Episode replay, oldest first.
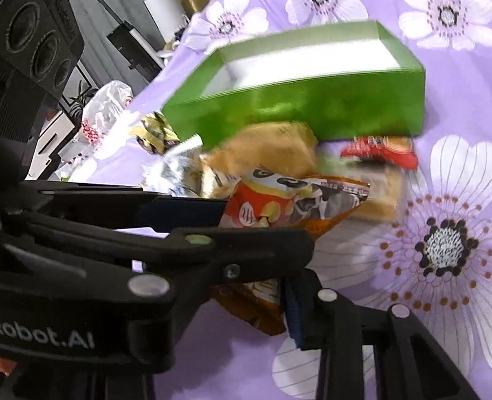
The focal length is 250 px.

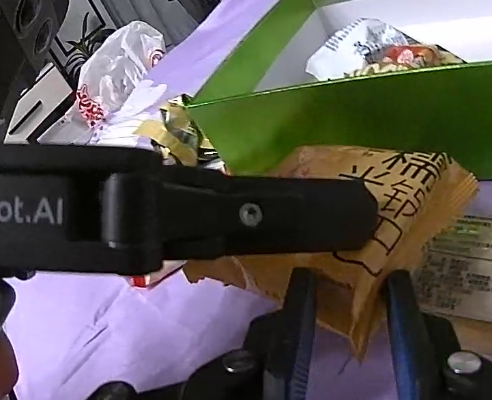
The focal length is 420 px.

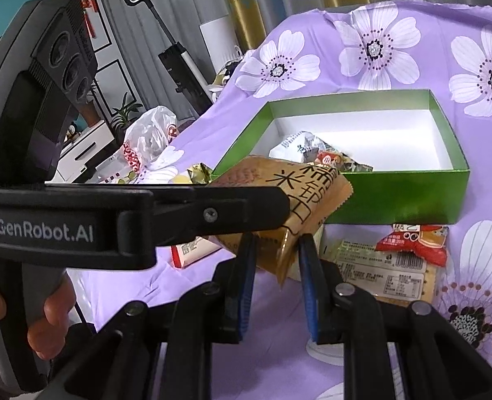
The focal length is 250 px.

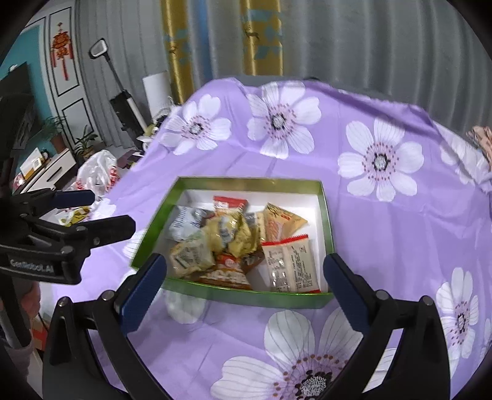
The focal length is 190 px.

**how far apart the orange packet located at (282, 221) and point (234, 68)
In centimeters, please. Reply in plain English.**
Straight-line distance, the orange packet located at (282, 221) to point (234, 68): 92.7 cm.

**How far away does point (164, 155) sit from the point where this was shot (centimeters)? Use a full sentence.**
The depth at point (164, 155) is 53.0 cm.

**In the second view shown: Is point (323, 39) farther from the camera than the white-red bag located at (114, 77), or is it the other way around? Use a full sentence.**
Between the white-red bag located at (114, 77) and point (323, 39), the one that lies farther from the camera is the white-red bag located at (114, 77).

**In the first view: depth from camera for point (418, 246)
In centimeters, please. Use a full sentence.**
The depth at point (418, 246) is 13.4 cm.

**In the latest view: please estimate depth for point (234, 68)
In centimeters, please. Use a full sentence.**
The depth at point (234, 68) is 83.3 cm.

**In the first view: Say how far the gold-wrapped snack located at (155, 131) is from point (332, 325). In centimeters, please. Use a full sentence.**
Between the gold-wrapped snack located at (155, 131) and point (332, 325), the distance is 32.7 cm.

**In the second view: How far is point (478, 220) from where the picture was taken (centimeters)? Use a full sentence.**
The range from the camera to point (478, 220) is 15.9 cm.

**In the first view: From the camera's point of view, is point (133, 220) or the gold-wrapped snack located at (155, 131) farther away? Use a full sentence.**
Out of the gold-wrapped snack located at (155, 131) and point (133, 220), the one further from the camera is the gold-wrapped snack located at (155, 131).

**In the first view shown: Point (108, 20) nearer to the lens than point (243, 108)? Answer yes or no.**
no

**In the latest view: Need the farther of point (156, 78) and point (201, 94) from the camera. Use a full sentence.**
Comparing how far point (156, 78) and point (201, 94) are from the camera, the farther is point (156, 78).

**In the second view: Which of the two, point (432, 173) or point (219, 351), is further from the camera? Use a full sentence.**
Given point (432, 173) and point (219, 351), the farther one from the lens is point (219, 351).

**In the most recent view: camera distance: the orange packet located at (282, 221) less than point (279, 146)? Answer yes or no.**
yes

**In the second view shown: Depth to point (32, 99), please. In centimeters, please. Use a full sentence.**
Along the camera's viewing axis, point (32, 99) is 189.5 cm out.

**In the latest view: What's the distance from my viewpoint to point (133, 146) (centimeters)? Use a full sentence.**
Point (133, 146) sits 159.0 cm from the camera.

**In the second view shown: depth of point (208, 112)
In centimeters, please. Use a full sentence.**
From where the picture was taken, point (208, 112) is about 24.0 cm away.

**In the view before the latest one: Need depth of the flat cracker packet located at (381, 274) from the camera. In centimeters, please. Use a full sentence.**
Measured from the camera, the flat cracker packet located at (381, 274) is 17.9 cm away.

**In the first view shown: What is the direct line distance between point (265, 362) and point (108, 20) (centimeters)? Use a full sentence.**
Point (265, 362) and point (108, 20) are 202.1 cm apart.

